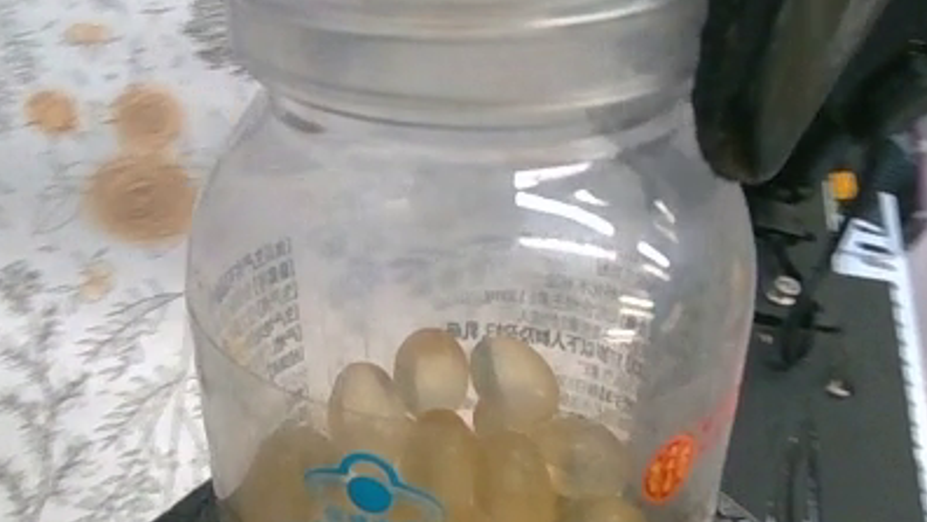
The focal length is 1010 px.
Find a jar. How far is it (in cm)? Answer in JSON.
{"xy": [469, 289], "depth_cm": 7.0}
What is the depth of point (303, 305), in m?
0.074
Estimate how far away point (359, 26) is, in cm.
6.5
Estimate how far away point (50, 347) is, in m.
0.385
